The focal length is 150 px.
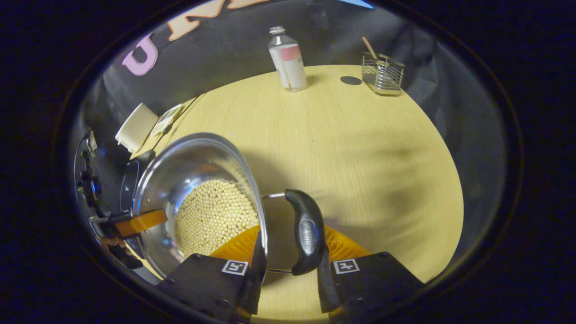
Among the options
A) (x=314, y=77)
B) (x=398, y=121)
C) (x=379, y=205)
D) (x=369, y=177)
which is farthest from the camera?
(x=314, y=77)

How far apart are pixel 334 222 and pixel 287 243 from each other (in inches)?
2.50

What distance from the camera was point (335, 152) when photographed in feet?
0.650

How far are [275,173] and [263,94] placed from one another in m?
0.249

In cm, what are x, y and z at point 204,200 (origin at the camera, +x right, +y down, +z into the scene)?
(-13.8, 6.6, 20.2)

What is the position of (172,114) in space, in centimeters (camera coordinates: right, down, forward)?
(-46.6, -23.2, 40.2)

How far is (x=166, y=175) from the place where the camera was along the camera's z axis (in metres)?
0.191

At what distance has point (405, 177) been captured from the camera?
0.154 metres

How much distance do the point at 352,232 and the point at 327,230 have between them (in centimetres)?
5.0

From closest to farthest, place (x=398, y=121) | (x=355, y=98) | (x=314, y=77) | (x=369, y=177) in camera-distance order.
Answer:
(x=369, y=177)
(x=398, y=121)
(x=355, y=98)
(x=314, y=77)

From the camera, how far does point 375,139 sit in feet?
0.634

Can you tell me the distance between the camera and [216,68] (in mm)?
349

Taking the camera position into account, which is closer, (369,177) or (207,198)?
(369,177)

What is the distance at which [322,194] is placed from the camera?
174mm

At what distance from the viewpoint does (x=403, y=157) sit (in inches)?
6.60

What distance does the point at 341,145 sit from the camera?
202 millimetres

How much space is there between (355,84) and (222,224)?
1.386ft

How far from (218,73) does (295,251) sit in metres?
0.606

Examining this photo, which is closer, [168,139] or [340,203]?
[340,203]

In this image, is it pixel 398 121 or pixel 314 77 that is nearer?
pixel 398 121

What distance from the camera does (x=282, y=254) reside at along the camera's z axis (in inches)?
5.70

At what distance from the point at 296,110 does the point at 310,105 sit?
0.106ft

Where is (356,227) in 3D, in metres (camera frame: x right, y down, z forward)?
(0.081, 0.083, 0.144)
